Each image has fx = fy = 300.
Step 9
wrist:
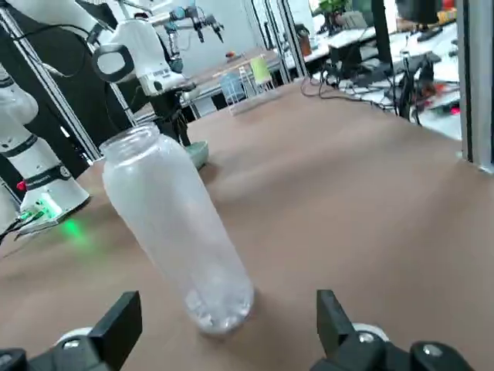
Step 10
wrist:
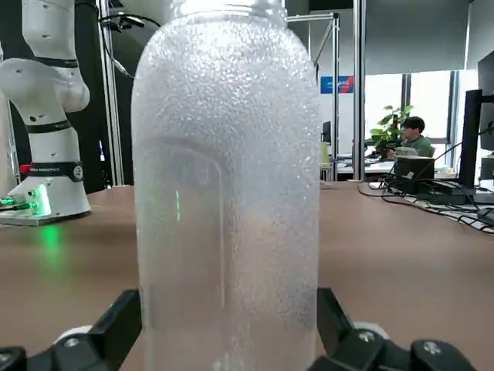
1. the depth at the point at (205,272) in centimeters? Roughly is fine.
12 centimeters or so.
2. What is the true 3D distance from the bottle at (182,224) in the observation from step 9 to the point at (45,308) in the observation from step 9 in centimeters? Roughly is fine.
They're about 41 centimeters apart.
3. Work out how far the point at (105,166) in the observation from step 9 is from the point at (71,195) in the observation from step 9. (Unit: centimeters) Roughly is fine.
Roughly 77 centimeters in a straight line.
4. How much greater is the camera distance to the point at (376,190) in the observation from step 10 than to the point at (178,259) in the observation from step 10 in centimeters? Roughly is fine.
About 96 centimeters further away.
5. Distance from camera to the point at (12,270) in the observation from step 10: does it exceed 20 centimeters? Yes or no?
yes
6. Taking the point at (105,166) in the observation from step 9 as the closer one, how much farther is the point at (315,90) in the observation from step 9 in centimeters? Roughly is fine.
About 88 centimeters.
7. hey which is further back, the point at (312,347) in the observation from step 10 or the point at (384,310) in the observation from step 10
The point at (384,310) in the observation from step 10, I'd say.
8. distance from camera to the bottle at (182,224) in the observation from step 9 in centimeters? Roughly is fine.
It's 28 centimeters away.
